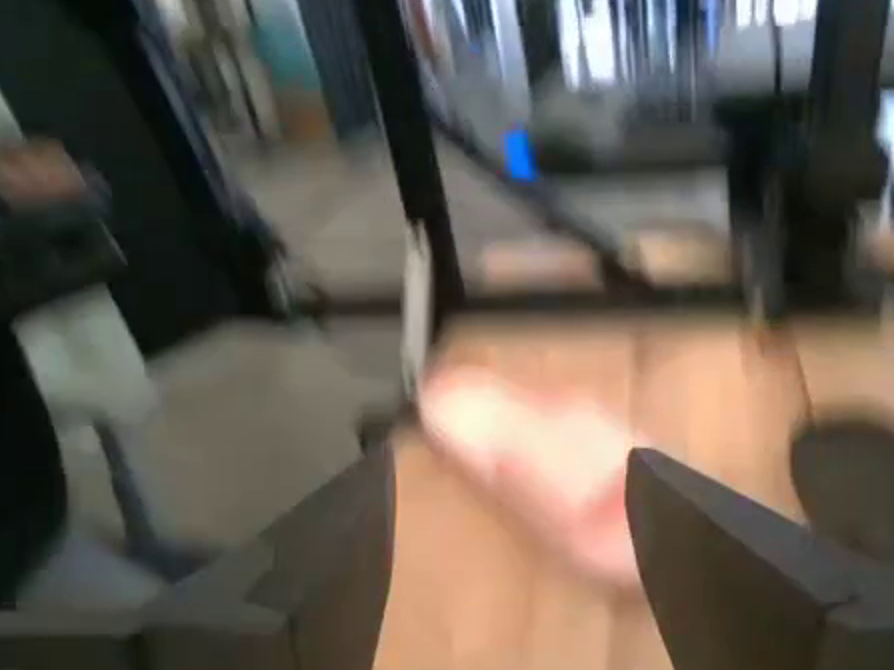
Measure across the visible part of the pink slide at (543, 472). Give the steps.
Actual span: about 9.3 cm
Edges: (513, 508), (598, 408)
Apparent span = sqrt((598 - 513)^2 + (508 - 408)^2) = 131 px
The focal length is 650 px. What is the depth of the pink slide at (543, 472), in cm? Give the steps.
Depth = focal length * actual span / apparent span = 650 * 9.3 / 131 = 46.1 cm
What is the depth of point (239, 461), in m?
1.94
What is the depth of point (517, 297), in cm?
69.8
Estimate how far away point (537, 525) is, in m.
0.45
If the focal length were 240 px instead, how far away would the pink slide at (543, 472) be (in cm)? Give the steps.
Depth = focal length * actual span / apparent span = 240 * 9.3 / 131 = 17.0 cm
